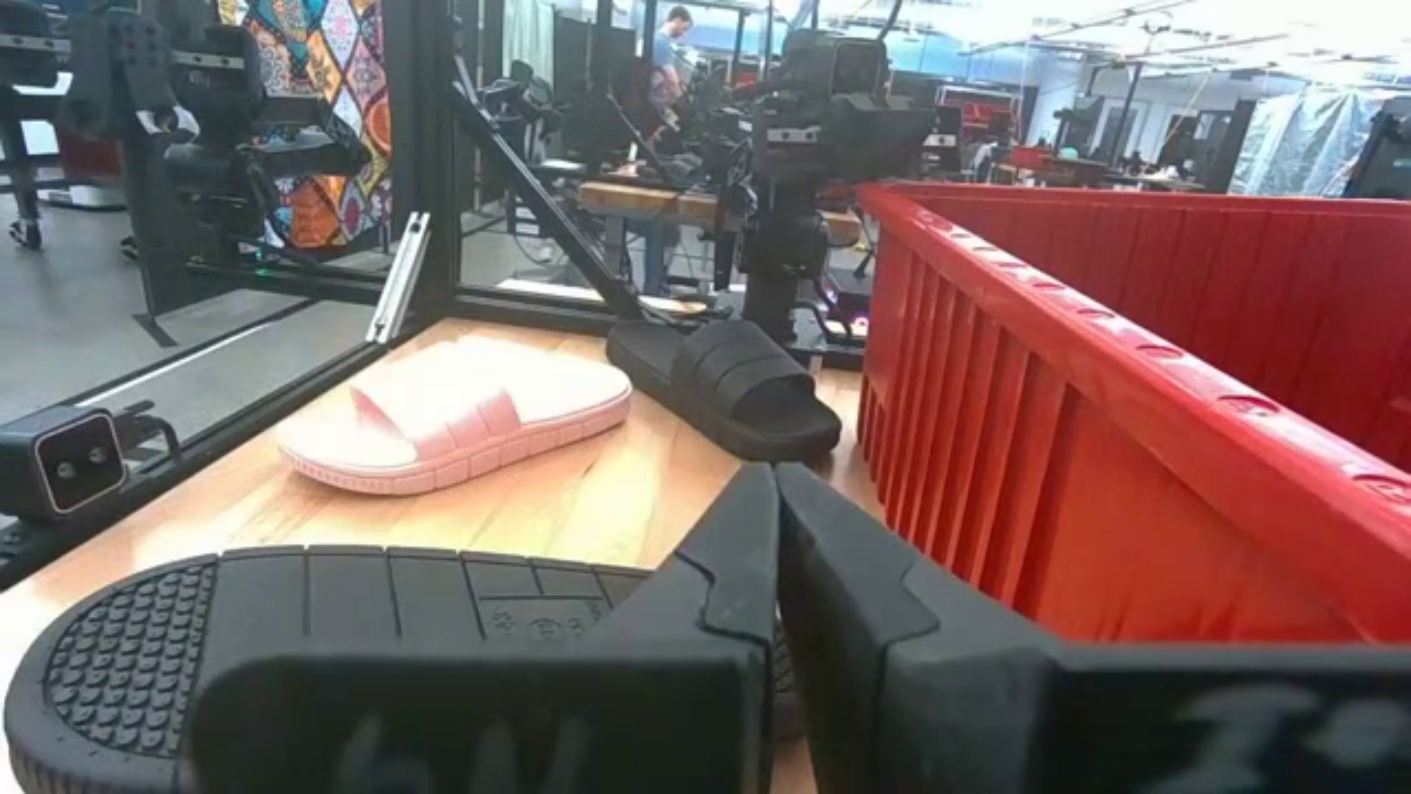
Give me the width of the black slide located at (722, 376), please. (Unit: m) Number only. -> 0.094
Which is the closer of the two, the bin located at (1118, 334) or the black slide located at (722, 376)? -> bin
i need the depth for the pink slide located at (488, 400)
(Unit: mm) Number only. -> 474
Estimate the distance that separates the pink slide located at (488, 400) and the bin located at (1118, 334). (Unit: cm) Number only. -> 38.8
